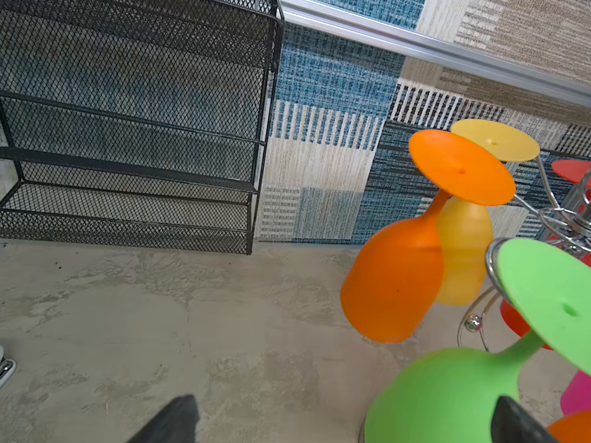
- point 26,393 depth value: 15.8 inches
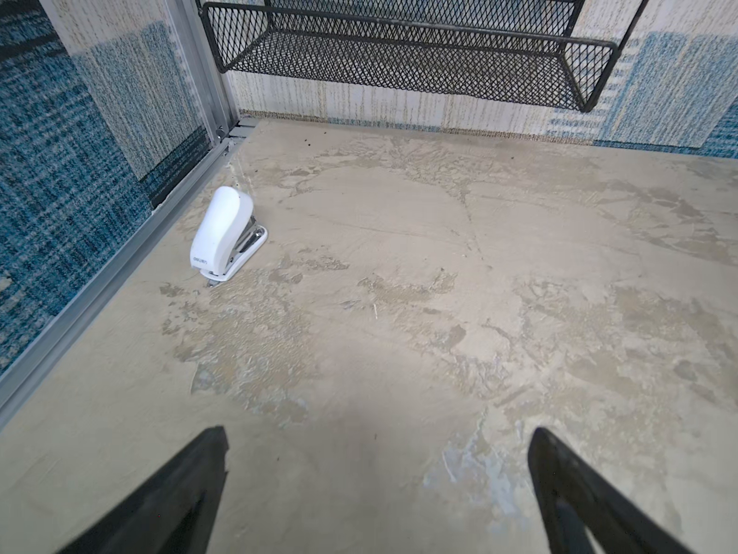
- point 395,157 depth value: 13.6 inches
